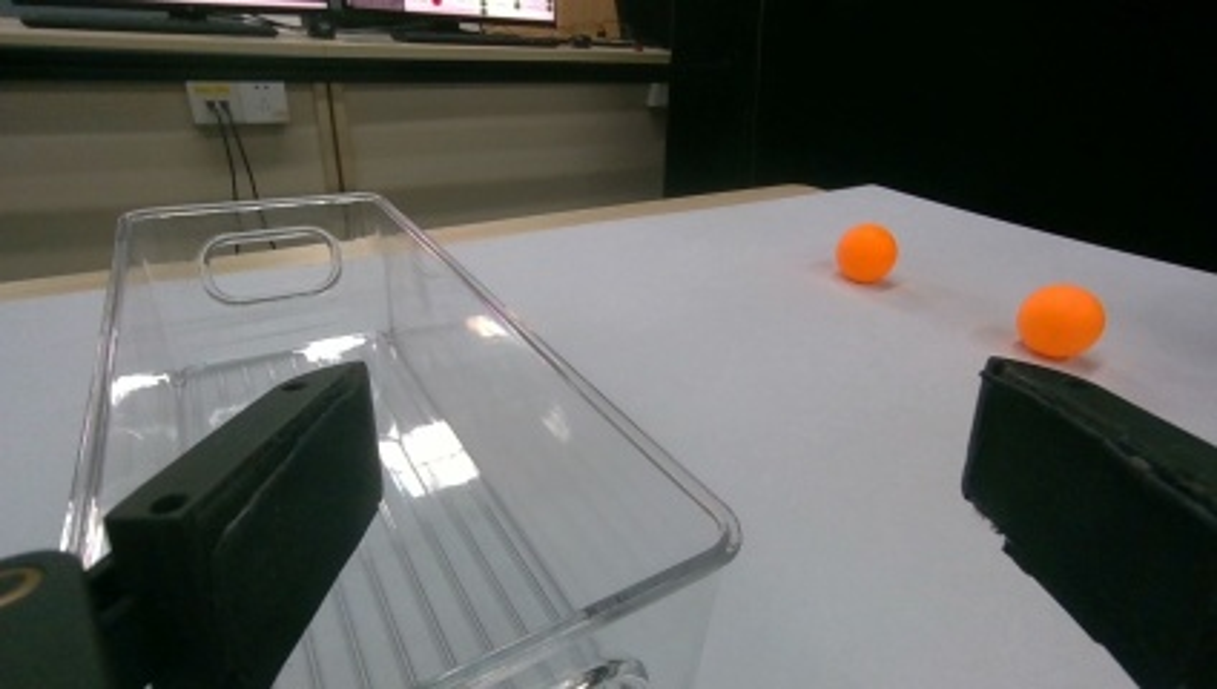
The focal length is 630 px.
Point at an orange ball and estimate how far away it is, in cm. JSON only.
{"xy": [1063, 320], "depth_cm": 32.8}
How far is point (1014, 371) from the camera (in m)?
0.077
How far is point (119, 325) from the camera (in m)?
0.171
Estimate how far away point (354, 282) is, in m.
0.304
